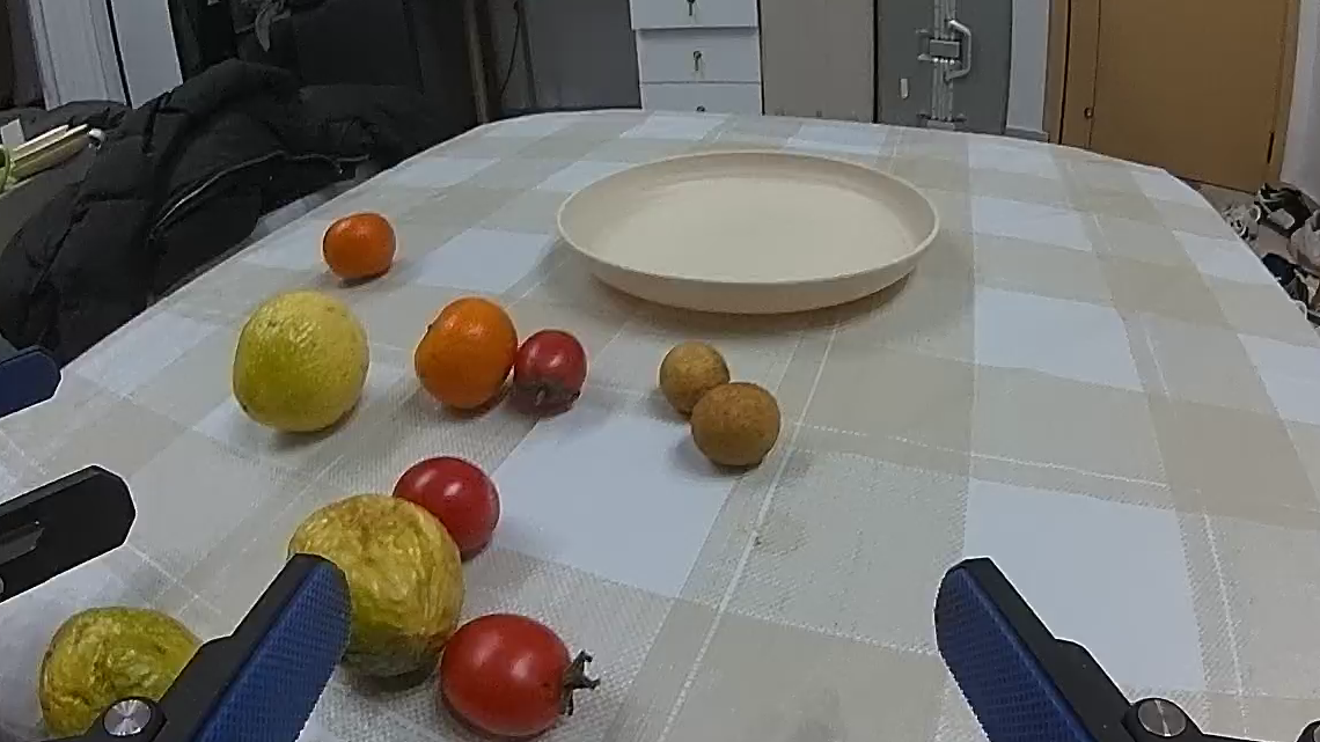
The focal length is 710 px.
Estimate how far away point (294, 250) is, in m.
0.448
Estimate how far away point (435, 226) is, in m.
0.457
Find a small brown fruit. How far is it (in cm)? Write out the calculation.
Location: (735, 418)
Endpoints: (691, 425), (779, 425)
Apparent size = 779 - 691 = 88 px
Real size ~ 2.9 cm
Depth = focal length * real size / apparent size = 710 * 2.9 / 88 = 23.4 cm
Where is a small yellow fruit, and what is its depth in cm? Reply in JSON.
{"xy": [298, 371], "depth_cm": 24.3}
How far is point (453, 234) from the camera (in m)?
0.442
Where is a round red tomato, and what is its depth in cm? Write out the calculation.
Location: (446, 486)
Endpoints: (417, 464), (493, 531)
Apparent size = sqrt((493 - 417)**2 + (531 - 464)**2) = 101 px
Real size ~ 3.0 cm
Depth = focal length * real size / apparent size = 710 * 3.0 / 101 = 21.1 cm
